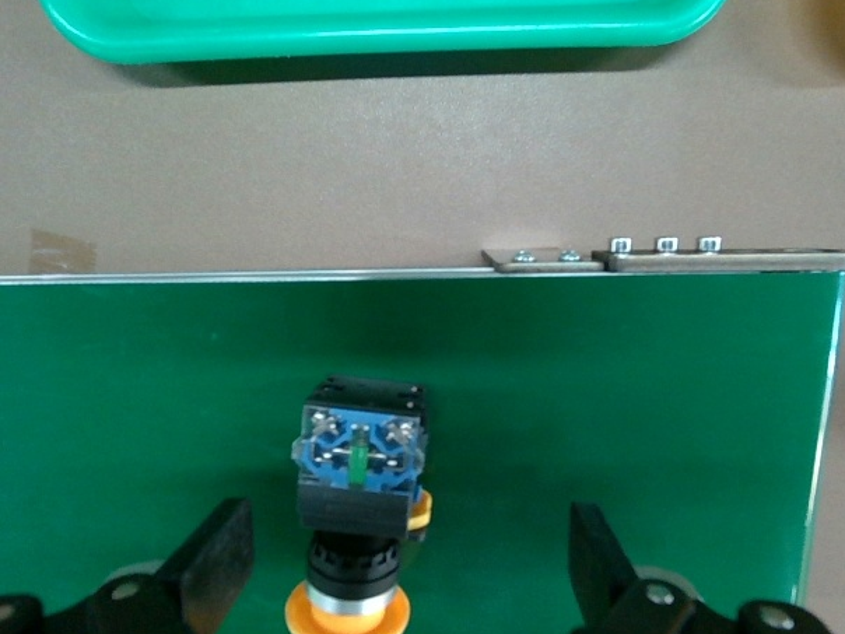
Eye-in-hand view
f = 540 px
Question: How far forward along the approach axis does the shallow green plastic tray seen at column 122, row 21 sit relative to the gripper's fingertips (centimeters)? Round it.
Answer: Approx. 6 centimeters.

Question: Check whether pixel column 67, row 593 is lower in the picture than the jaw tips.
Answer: Yes.

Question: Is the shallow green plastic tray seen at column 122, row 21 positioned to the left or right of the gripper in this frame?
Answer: The shallow green plastic tray seen at column 122, row 21? left.

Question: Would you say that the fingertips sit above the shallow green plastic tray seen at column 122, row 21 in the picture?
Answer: No.

